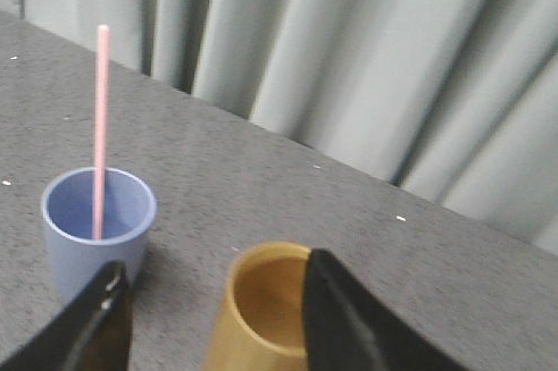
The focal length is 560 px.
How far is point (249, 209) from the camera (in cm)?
57.4
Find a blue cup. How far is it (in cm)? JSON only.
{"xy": [77, 256], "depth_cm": 38.0}
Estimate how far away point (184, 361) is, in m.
0.429
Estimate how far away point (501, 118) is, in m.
0.565
